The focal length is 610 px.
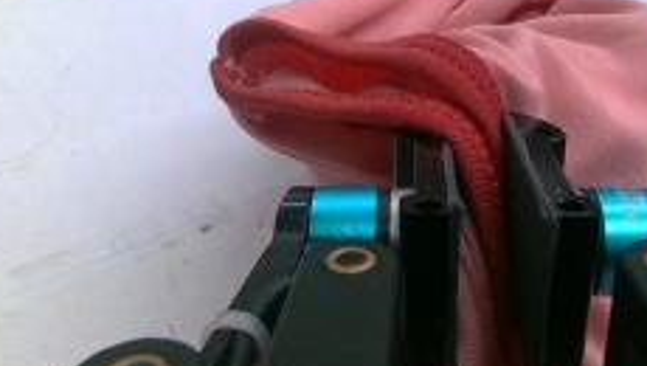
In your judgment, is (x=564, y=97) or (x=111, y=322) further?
(x=111, y=322)

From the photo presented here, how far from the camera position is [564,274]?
7.7 cm

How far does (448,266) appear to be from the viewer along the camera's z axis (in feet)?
0.265

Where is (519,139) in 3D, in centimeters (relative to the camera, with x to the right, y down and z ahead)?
(3.1, -0.7, 9.4)

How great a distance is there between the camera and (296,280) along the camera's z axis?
6.9cm

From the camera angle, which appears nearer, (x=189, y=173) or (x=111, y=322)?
(x=111, y=322)

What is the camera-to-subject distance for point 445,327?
8.4 centimetres

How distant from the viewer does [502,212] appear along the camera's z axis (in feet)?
0.314

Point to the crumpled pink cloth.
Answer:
[527, 63]

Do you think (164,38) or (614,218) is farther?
(164,38)

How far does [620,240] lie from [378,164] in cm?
5.5

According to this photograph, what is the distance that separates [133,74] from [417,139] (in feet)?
0.711

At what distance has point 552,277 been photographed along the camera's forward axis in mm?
78

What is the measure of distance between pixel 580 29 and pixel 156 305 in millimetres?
149

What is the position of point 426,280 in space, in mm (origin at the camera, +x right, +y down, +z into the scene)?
(14, 13, 81)

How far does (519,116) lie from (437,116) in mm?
15

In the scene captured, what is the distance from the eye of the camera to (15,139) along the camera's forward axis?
0.822 feet

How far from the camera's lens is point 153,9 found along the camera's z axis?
33.6 centimetres
